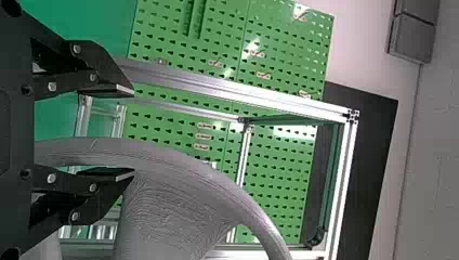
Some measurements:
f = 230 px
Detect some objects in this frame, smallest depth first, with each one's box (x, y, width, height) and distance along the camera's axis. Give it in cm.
- aluminum profile frame: [114, 60, 244, 200], 28.7 cm
- aluminum profile frame: [57, 94, 70, 145], 56.6 cm
- aluminum profile frame: [226, 125, 27, 118], 67.0 cm
- green pegboard: [123, 84, 108, 86], 109.4 cm
- green pegboard: [124, 0, 209, 244], 120.1 cm
- black panel: [301, 125, 32, 122], 136.0 cm
- black panel: [323, 82, 75, 178], 147.9 cm
- gray wall box: [389, 14, 46, 49], 153.2 cm

